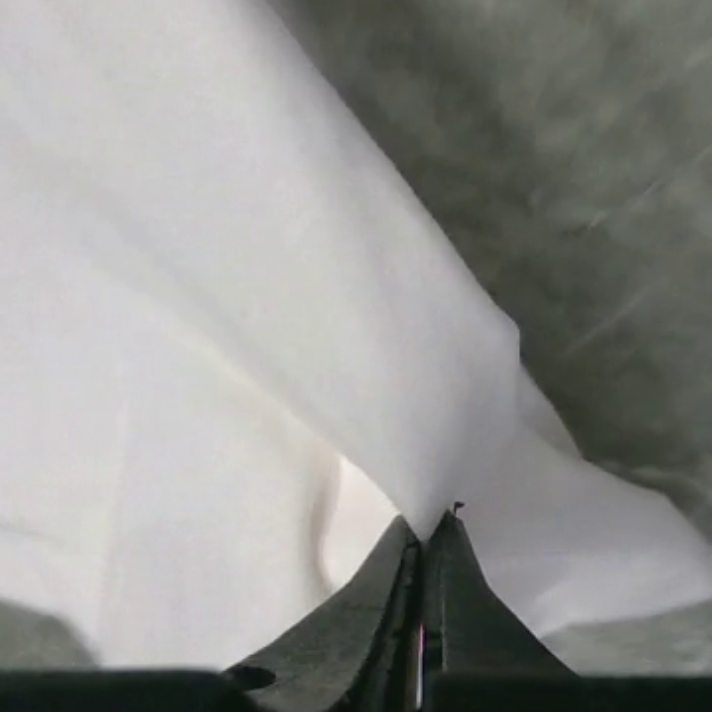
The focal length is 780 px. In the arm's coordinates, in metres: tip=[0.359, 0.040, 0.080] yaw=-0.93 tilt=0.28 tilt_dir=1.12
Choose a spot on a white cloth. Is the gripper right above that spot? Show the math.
White cloth: pixel (104, 322)
Going straight down, the gripper lands at: (460, 403)
Gap right in the image ≈ -0.103 m
Gap up in the image ≈ 0.003 m
Image right, in the arm's axes = (cos(yaw), sin(yaw)) = (cos(-0.93), sin(-0.93)) = (0.598, -0.802)
Image up, in the arm's axes = (-sin(yaw), cos(yaw)) = (0.802, 0.598)
Move = gap right × image right + gap up × image up = -0.103 × (0.598, -0.802) + 0.003 × (0.802, 0.598) = (-0.059, 0.084) m
New position = tip + move = (0.359, 0.040) + (-0.059, 0.084) = (0.300, 0.124) m
Length of the move = √((-0.059)² + 0.084²) = 0.103 m
Lined up (within 0.02 m)? 0.103 ≥ 0.02, so no
